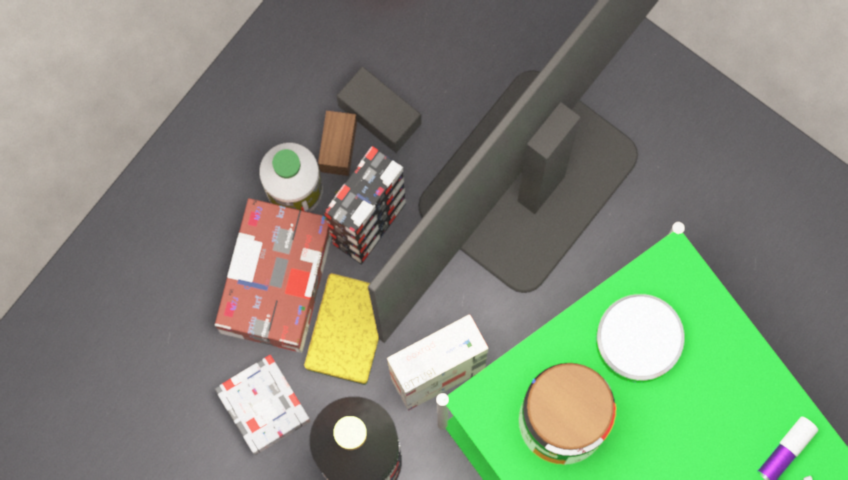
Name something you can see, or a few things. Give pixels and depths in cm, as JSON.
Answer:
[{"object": "monitor", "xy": [545, 186], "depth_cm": 220.0}, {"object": "box", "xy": [262, 405], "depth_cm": 224.5}]

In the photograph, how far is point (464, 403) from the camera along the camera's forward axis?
2032mm

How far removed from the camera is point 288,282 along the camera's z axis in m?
2.237

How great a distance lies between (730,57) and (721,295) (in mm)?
1329

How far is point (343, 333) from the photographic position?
226.3cm

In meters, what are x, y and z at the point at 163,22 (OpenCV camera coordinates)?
(-0.425, -0.355, 3.336)

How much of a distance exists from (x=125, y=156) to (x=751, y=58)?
1024 millimetres

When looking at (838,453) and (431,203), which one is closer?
(838,453)

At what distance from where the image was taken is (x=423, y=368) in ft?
6.910

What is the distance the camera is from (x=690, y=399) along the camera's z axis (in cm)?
203.1

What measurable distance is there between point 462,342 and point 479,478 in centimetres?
21.6

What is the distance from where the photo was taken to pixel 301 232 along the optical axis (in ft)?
7.375

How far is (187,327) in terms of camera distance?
7.521 feet

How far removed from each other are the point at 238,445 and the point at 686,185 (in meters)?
0.583

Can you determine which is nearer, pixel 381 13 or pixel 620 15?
pixel 620 15

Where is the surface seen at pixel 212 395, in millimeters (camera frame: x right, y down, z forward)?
(-235, 173, 2277)

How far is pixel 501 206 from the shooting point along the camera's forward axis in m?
2.306
